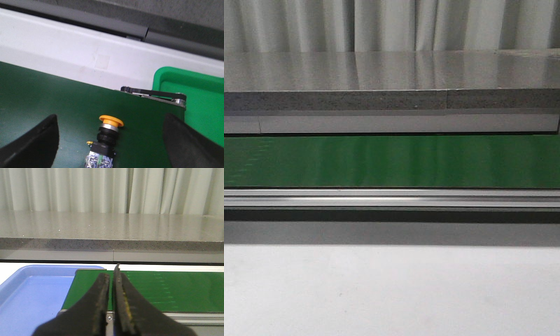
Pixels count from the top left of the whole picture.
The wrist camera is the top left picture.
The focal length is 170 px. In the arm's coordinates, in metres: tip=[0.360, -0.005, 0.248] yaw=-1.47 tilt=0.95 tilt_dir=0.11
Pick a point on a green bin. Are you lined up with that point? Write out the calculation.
Green bin: pixel (199, 101)
Going straight down, the gripper lands at: (116, 163)
Error right in the image ≈ 0.185 m
Error up in the image ≈ 0.127 m
Image right, in the arm's axes = (cos(yaw), sin(yaw)) = (cos(-1.47), sin(-1.47)) = (0.101, -0.995)
Image up, in the arm's axes = (-sin(yaw), cos(yaw)) = (0.995, 0.101)
Move = error right × image right + error up × image up = 0.185 × (0.101, -0.995) + 0.127 × (0.995, 0.101) = (0.145, -0.171) m
New position = tip + move = (0.360, -0.005) + (0.145, -0.171) = (0.505, -0.176) m
Length of the move = √(0.145² + (-0.171)²) = 0.224 m
Lined up (within 0.02 m)? 0.224 ≥ 0.02, so no
